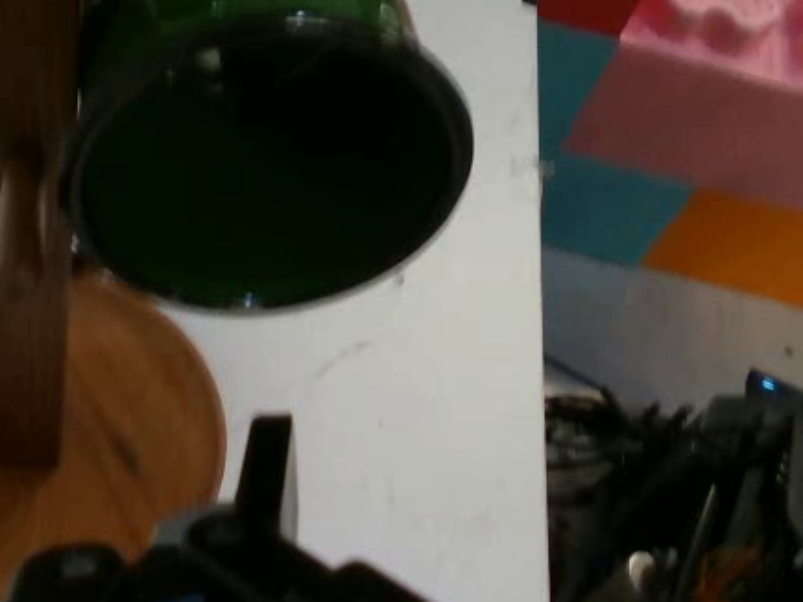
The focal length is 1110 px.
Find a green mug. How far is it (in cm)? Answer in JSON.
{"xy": [270, 146], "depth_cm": 29.5}
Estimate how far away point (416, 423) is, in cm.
48.5
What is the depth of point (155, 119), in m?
0.29
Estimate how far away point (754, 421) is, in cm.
80.6
